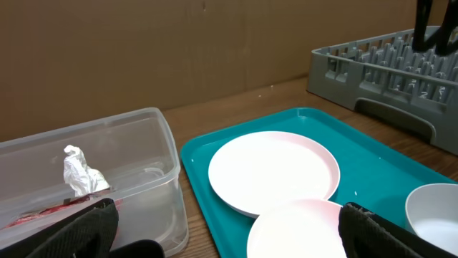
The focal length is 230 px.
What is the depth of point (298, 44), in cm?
66.5
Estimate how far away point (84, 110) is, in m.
0.544
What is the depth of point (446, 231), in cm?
24.4
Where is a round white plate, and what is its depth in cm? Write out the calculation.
Position in the image: (273, 168)
Opposite edges: (212, 186), (331, 155)
Span in pixels = √((331 − 212)² + (186 − 155)²) = 123 px
Actual span ≈ 18.3 cm
Depth = focal length × actual span ÷ span in pixels = 230 × 18.3 ÷ 123 = 34.2 cm
